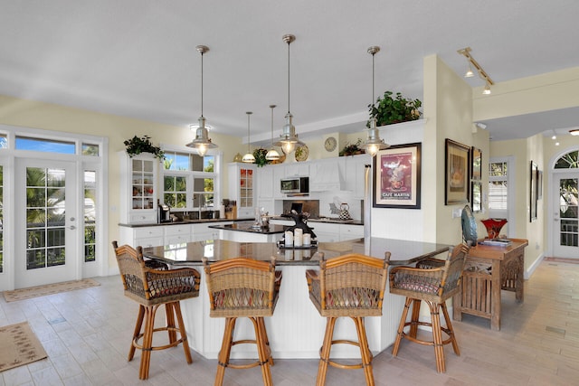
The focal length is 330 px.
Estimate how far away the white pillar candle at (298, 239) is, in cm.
292.6
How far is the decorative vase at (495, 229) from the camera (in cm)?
407.0
